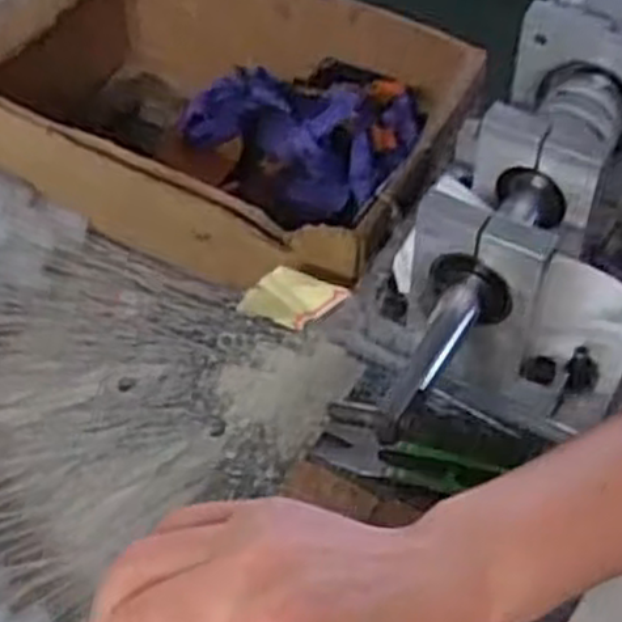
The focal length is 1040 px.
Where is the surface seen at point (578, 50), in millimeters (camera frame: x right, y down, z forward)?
(137, -132, 547)

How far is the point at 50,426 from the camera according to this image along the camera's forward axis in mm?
573

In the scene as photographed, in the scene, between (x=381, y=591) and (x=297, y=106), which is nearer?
(x=381, y=591)

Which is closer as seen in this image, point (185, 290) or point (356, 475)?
point (356, 475)

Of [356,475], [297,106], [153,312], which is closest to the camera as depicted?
[356,475]

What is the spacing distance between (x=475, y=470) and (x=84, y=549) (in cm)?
20.0

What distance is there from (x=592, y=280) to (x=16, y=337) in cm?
31.7

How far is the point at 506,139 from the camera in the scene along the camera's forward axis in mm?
497

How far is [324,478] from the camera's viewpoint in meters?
0.514

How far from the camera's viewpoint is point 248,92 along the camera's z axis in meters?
0.725

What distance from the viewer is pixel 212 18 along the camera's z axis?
0.754 meters

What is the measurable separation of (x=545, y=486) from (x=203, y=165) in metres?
0.446

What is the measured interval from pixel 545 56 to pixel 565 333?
0.474ft

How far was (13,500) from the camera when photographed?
528 millimetres

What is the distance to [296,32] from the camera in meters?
0.741

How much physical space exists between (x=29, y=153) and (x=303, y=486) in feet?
0.892

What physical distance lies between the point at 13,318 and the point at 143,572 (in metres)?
0.314

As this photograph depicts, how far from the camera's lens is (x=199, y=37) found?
30.17 inches

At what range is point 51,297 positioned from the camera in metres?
0.621

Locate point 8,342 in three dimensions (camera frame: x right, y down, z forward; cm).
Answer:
(-16.9, 1.9, 59.8)

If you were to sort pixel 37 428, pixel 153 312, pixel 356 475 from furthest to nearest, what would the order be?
pixel 153 312 > pixel 37 428 > pixel 356 475

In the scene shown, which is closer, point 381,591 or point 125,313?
point 381,591

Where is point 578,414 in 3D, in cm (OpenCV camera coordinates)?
(13.3, 5.1, 51.2)
